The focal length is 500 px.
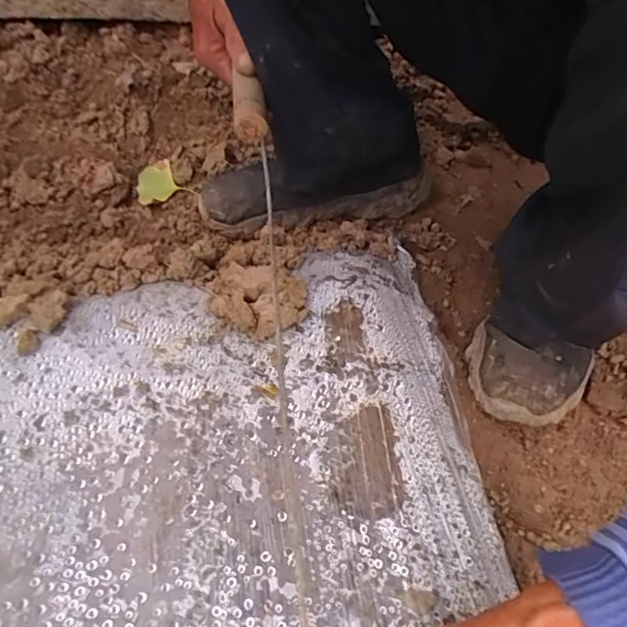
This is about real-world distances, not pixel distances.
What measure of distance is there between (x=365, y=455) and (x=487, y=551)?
0.346ft

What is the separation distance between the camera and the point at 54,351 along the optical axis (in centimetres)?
38.6

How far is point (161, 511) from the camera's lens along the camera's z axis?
0.324 m

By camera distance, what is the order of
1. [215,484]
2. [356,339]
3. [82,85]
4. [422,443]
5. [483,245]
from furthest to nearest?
[82,85] > [483,245] > [356,339] > [422,443] > [215,484]

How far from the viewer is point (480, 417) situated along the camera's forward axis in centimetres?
44.0

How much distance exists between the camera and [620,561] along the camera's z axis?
8.93 inches

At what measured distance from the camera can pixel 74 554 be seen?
1.004ft

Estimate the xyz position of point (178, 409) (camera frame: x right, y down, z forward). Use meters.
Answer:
(-0.099, 0.070, 0.366)

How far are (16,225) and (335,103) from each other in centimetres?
40.4

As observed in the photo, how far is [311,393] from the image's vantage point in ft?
1.260

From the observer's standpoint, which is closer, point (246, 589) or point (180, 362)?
point (246, 589)

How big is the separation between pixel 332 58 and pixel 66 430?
37.7 cm

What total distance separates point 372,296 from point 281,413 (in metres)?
0.143

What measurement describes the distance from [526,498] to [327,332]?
21.1 centimetres

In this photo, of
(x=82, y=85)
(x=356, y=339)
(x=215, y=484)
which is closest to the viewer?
(x=215, y=484)

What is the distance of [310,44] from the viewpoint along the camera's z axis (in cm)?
43.1

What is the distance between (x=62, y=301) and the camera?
412mm

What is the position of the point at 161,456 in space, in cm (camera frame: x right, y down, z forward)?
(-10.5, 9.9, 34.5)

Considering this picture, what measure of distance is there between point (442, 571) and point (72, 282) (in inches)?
15.15

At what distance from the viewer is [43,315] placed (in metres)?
0.393

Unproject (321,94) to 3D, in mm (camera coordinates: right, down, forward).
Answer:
(7, -203, 465)

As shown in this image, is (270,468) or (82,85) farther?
(82,85)

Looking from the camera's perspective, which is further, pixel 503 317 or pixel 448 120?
pixel 448 120
